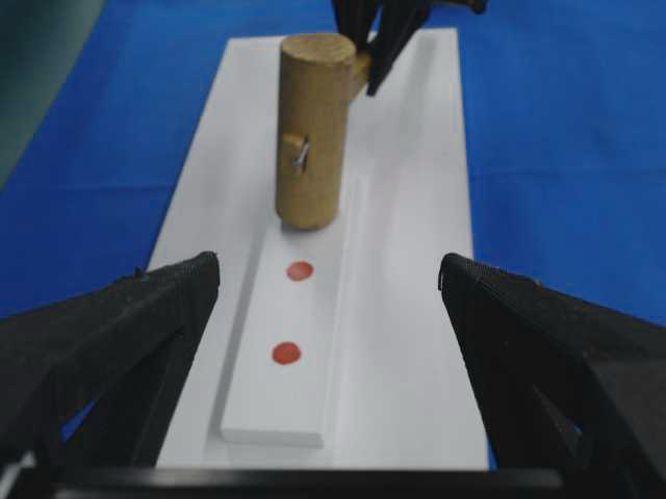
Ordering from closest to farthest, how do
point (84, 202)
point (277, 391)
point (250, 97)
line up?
point (277, 391) < point (84, 202) < point (250, 97)

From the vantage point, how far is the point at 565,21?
61.5 cm

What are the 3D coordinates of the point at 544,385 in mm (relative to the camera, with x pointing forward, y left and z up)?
(103, -35, -22)

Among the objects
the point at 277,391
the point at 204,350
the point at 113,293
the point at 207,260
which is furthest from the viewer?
the point at 204,350

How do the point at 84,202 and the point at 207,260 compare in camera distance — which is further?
the point at 84,202

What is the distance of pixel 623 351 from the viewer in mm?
95

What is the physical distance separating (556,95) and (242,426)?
0.375m

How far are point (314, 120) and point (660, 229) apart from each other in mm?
244

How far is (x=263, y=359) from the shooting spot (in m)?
0.376

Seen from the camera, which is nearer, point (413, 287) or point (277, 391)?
point (277, 391)

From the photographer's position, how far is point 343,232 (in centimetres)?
43.5

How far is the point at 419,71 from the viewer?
583 mm

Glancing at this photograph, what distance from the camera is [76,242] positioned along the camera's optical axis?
486 mm

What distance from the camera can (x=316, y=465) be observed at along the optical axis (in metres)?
0.349

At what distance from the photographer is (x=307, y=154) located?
38.5 cm

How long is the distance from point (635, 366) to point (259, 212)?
40.4cm

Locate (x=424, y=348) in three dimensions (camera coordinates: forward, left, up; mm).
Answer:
(390, -60, -61)

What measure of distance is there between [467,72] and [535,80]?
57 mm

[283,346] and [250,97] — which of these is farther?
[250,97]

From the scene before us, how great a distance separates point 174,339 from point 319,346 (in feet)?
0.788

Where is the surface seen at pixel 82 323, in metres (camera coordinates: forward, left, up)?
(0.108, 0.039, -0.013)

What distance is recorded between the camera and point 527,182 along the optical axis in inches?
18.81

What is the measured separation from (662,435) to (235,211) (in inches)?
16.44
